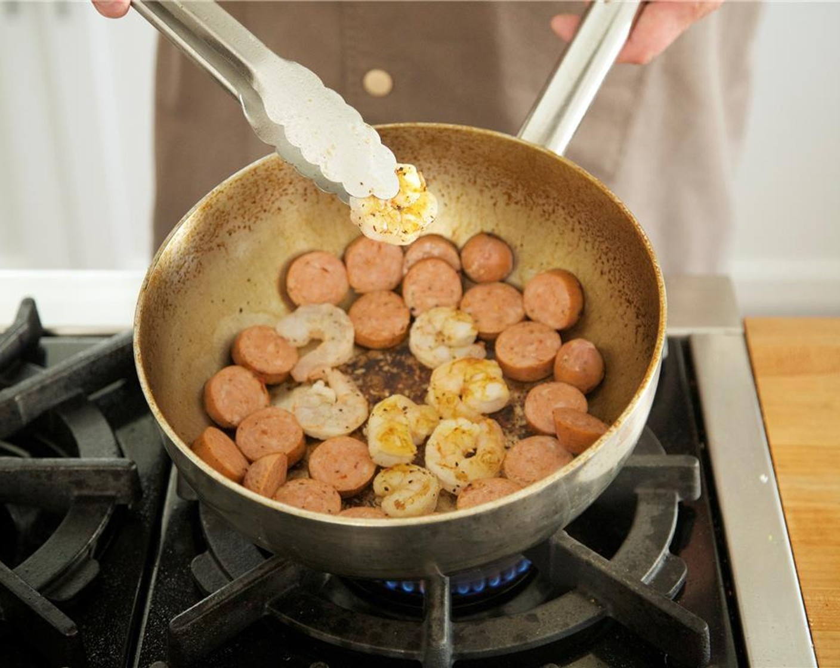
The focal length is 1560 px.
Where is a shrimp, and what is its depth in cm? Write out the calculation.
Location: (327, 406)
Edges: (275, 403), (367, 407)
Apparent size = √((367 - 275)² + (407 - 403)²) = 92 px
Physical size ≈ 5.0 cm
Distance from the camera = focal length · physical size / apparent size = 1560 · 5.0 / 92 = 84.8 cm
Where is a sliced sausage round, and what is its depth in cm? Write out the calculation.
Location: (534, 458)
Edges: (502, 470), (568, 450)
Apparent size = √((568 - 502)² + (470 - 450)²) = 69 px
Physical size ≈ 3.5 cm
Distance from the camera = focal length · physical size / apparent size = 1560 · 3.5 / 69 = 79.1 cm
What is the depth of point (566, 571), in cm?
74.2
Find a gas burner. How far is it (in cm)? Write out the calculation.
Location: (460, 588)
Edges: (351, 588), (529, 580)
Apparent size = √((529 - 351)² + (588 - 580)²) = 178 px
Physical size ≈ 8.7 cm
Distance from the camera = focal length · physical size / apparent size = 1560 · 8.7 / 178 = 76.2 cm
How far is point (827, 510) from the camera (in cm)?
78.6
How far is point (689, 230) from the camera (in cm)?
112.7
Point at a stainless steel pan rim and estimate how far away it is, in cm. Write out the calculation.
Location: (428, 518)
Edges: (142, 388), (663, 329)
Apparent size = √((663 - 142)² + (388 - 329)²) = 524 px
Physical size ≈ 23.0 cm
Distance from the camera = focal length · physical size / apparent size = 1560 · 23.0 / 524 = 68.5 cm
